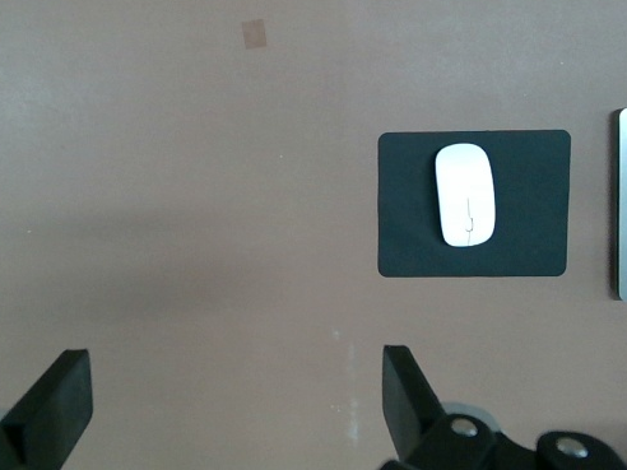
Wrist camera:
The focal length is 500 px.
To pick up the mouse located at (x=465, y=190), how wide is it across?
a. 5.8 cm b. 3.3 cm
a.
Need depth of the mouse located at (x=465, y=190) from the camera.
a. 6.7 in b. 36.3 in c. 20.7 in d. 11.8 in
c.
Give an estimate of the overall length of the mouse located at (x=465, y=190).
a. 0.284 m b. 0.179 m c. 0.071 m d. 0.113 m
d.
